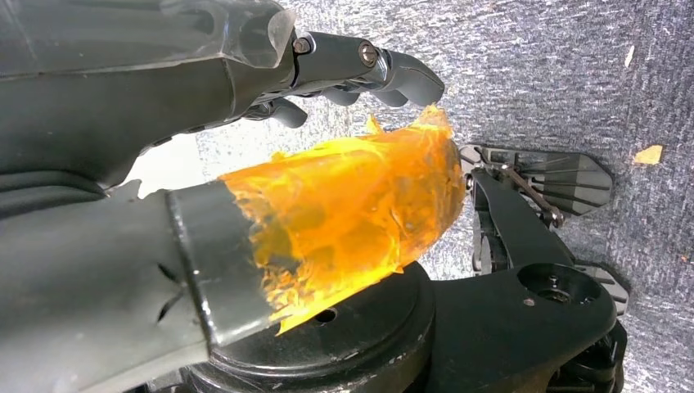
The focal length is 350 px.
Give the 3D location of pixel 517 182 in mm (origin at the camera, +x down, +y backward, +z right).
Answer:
(-22, -441, 211)

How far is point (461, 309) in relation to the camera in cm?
20.1

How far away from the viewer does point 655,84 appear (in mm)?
414

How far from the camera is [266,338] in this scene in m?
0.127

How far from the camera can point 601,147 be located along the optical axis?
466 millimetres

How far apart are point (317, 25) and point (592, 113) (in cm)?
51.9

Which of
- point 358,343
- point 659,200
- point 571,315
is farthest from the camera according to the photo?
point 659,200

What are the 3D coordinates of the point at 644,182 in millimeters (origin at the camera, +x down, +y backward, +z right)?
(-22, -446, 377)

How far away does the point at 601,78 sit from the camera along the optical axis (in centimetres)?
44.5

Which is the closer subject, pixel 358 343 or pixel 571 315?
pixel 358 343

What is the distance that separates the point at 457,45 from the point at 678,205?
364 millimetres

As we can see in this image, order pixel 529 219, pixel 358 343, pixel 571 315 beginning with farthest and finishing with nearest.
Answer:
1. pixel 529 219
2. pixel 571 315
3. pixel 358 343

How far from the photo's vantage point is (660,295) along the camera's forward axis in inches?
18.48

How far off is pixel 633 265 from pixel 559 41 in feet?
1.055

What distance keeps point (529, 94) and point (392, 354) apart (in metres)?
0.493

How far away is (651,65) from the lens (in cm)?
41.2

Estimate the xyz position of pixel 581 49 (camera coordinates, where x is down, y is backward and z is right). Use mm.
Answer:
(-193, -450, 299)

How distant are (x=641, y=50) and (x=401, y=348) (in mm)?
492

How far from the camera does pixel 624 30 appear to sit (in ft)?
1.372

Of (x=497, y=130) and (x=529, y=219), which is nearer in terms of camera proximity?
(x=529, y=219)

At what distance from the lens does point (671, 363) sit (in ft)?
1.591

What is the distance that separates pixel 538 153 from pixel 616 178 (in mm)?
100

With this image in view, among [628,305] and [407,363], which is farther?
[628,305]
